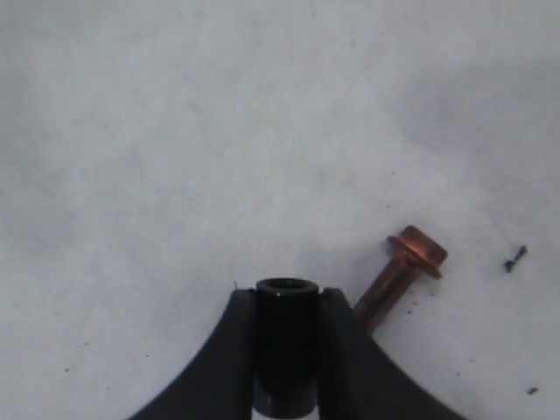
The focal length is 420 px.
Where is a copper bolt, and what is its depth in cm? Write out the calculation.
Pixel: (405, 268)
Edge pixels: (357, 302), (434, 241)
Apparent size = √((434 − 357)² + (302 − 241)²) = 98 px
True size ≈ 3.5 cm
Depth = focal length × true size / apparent size = 420 × 3.5 / 98 = 15.0 cm
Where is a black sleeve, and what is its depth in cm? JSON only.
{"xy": [287, 349], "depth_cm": 10.0}
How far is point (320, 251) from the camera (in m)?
0.160
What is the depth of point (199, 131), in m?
0.158
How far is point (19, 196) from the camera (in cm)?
16.3
